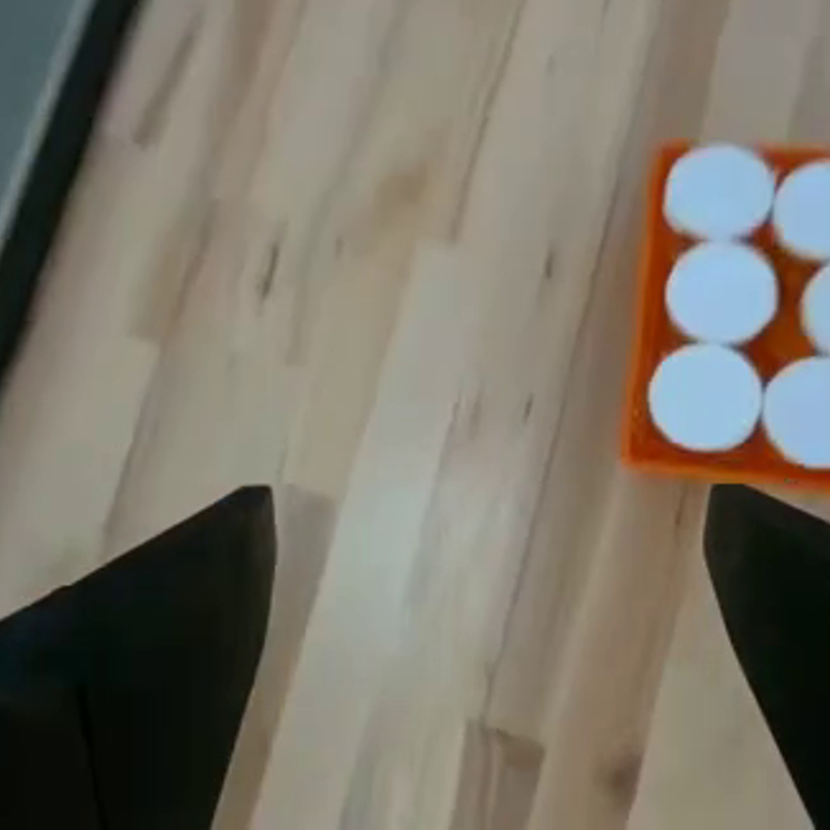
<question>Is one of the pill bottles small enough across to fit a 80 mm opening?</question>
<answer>Yes</answer>
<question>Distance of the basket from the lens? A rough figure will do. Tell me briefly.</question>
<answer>The depth at the basket is 359 mm.</answer>
